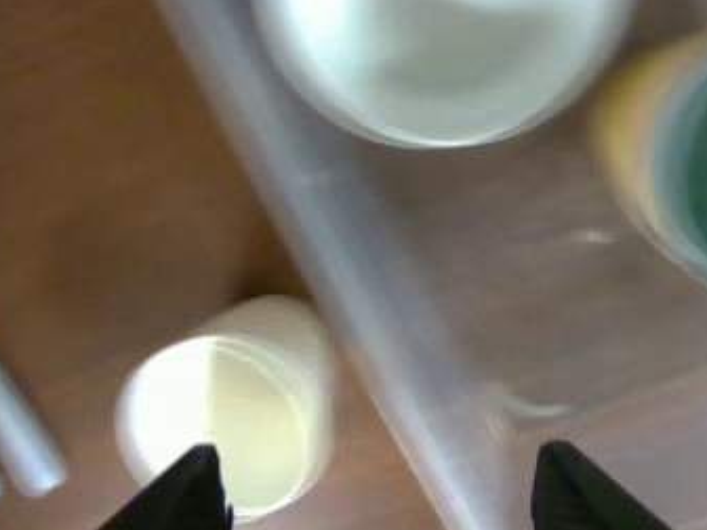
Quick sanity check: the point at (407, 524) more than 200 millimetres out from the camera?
yep
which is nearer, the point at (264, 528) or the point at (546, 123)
point at (546, 123)
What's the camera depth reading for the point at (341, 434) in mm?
360
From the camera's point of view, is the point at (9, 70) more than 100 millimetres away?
yep
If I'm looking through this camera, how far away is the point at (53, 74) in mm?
333
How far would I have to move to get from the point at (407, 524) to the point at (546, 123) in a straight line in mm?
221
